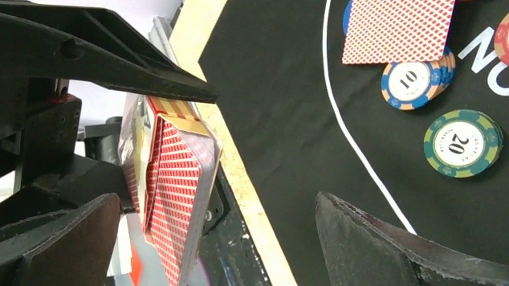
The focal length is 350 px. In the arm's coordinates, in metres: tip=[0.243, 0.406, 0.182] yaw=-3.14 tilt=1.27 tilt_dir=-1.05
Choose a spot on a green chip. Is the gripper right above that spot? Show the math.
Green chip: at (463, 136)
Spot straight below the gripper: (213, 218)
Gap right in the image ≈ 0.037 m
Gap up in the image ≈ 0.047 m
Image right, in the arm's axes = (cos(yaw), sin(yaw)) = (cos(-3.14), sin(-3.14)) = (-1.000, -0.002)
Image up, in the arm's axes = (-sin(yaw), cos(yaw)) = (0.002, -1.000)
Move = gap right × image right + gap up × image up = 0.037 × (-1.000, -0.002) + 0.047 × (0.002, -1.000) = (-0.037, -0.047) m
New position = tip + move = (0.243, 0.406) + (-0.037, -0.047) = (0.206, 0.359) m
Distance to move = √((-0.037)² + (-0.047)²) = 0.060 m
Lined up (within 0.02 m)? 0.060 ≥ 0.02, so no
